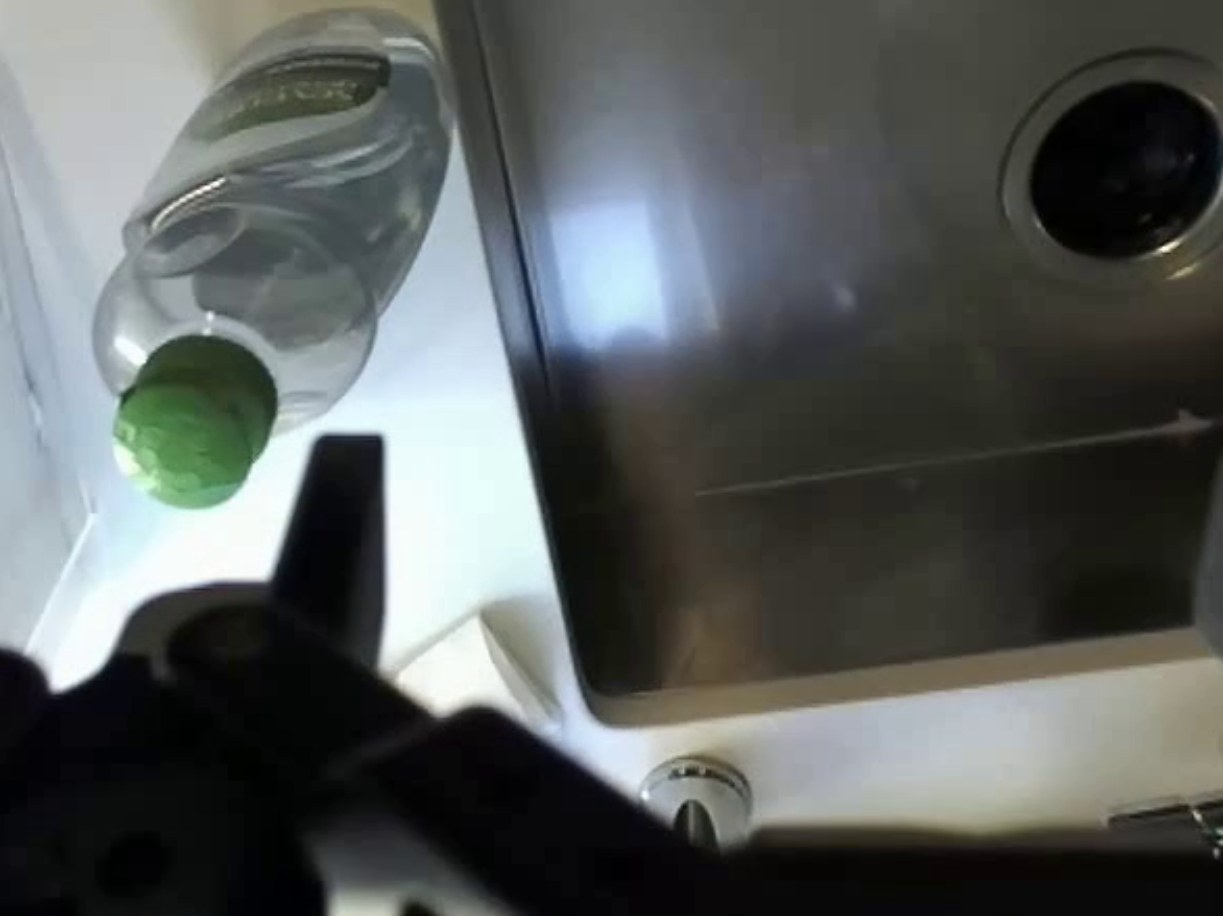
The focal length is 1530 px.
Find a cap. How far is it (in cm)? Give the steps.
Position in the image: (193, 416)
Opposite edges: (149, 494), (238, 348)
Size in the image = √((238 − 149)² + (494 − 348)²) = 171 px
Real size ≈ 3.5 cm
Depth = focal length × real size ÷ size in the image = 1530 × 3.5 ÷ 171 = 31.3 cm
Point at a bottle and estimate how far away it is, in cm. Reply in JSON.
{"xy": [276, 228], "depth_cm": 34.9}
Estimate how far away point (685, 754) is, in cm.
63.6
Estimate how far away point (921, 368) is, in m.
0.748
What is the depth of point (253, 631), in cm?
11.6
